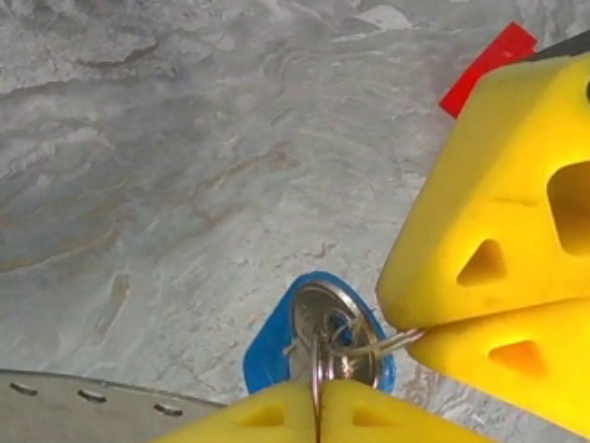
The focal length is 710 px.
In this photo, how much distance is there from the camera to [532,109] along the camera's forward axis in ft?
0.24

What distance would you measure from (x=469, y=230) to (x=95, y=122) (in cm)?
24.1

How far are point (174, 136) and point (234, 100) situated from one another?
3.8 cm

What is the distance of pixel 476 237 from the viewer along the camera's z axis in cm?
8.0

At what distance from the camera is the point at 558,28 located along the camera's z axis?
46.7 cm

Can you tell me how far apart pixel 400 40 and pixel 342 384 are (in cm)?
33.5

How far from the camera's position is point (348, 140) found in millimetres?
341

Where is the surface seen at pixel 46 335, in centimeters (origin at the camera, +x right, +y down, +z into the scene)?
(-8.4, 3.8, 24.3)

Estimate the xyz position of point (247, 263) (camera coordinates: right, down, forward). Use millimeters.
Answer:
(-19, 16, 286)

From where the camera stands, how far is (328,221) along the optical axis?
0.31 meters

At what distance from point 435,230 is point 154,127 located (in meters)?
0.23

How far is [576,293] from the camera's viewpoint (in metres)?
0.08

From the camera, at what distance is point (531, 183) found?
76mm

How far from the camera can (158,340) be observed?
0.26 meters

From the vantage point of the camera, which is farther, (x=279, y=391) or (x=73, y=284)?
(x=73, y=284)

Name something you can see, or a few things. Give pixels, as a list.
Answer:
- blue key (274,346)
- keyring (24,405)

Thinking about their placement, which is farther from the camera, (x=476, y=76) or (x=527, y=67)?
(x=476, y=76)

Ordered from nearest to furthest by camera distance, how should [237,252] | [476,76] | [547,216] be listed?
[547,216]
[237,252]
[476,76]
